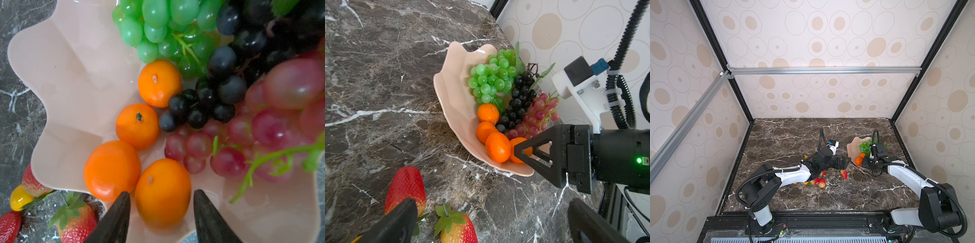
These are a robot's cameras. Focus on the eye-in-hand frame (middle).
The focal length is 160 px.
### Teleop check — nudging the hand 5 inches forward, would it still be short of the red strawberry near [406, 187]? Return JSON.
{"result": false}

### In the wrist camera image, what side-to-side and up-down translation aligns the tool tip with the red-and-yellow strawberry near [461, 237] (inches)? A rough figure will do. Return JSON. Positive means right and down.
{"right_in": -1, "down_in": 4}

### Left of the end effector or right of it, where's the red strawberry near [406, 187]? Return JSON.
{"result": "left"}

